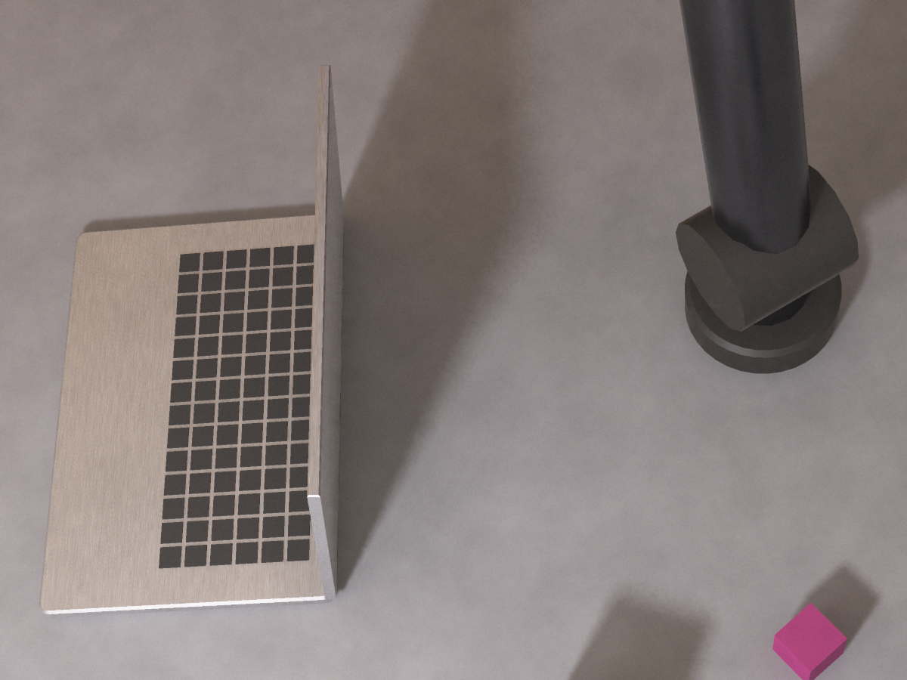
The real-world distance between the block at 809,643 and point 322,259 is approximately 0.4 metres.
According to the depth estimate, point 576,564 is 1.2 metres from the camera.
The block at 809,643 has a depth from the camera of 1.1 metres.
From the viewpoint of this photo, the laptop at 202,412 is 1.3 metres away.
